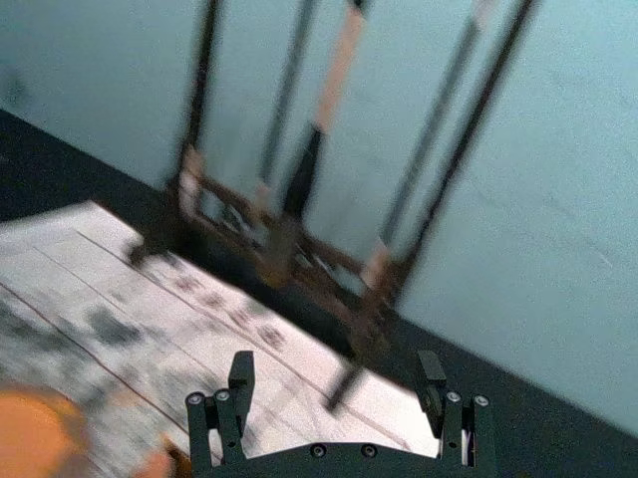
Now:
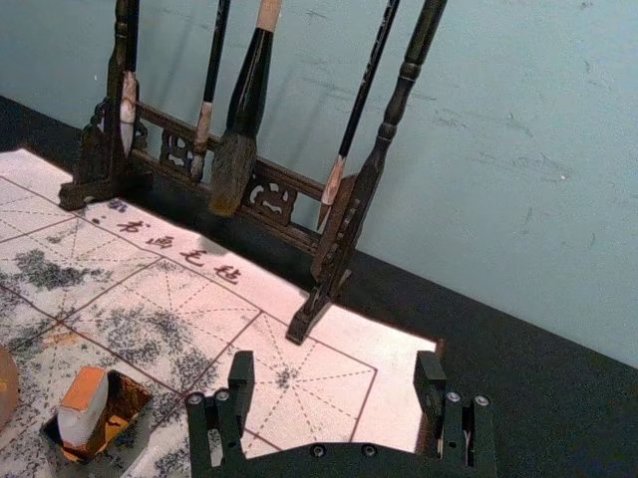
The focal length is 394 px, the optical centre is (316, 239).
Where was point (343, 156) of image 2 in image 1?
[386, 241]
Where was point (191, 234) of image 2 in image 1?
[242, 297]
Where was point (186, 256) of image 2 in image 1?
[236, 319]
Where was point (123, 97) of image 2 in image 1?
[186, 169]
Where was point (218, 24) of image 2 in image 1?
[278, 117]
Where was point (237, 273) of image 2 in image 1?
[281, 339]
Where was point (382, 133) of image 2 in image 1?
[423, 223]
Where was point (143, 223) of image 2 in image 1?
[198, 284]
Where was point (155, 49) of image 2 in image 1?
[216, 119]
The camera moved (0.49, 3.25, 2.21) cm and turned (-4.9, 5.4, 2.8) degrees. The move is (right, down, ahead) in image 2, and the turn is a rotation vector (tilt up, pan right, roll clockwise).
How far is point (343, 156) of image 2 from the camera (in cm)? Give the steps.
Same point in image 1: (386, 241)
Lens distortion: small
Corrected for the turn = (386, 241) rotated by (4.9, -5.4, -2.8) degrees = (348, 205)
Shift in y = 205 − 156 = 49 px
Pixels from centre = 205 − 239 = -34 px
Depth = (focal length × move down − pixels from centre × move ahead) / shift = (394 × 3.25 − (-34) × 2.21) / 49 = (1280.5 − (-75.14)) / 49 = 1355.64 / 49 = 27.7 cm
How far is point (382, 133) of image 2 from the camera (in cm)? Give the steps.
Same point in image 1: (423, 223)
Lens distortion: small
Corrected for the turn = (423, 223) rotated by (4.9, -5.4, -2.8) degrees = (383, 185)
Shift in y = 185 − 133 = 52 px
Pixels from centre = 185 − 239 = -54 px
Depth = (focal length × move down − pixels from centre × move ahead) / shift = (394 × 3.25 − (-54) × 2.21) / 52 = (1280.5 − (-119.34)) / 52 = 1399.84 / 52 = 26.9 cm
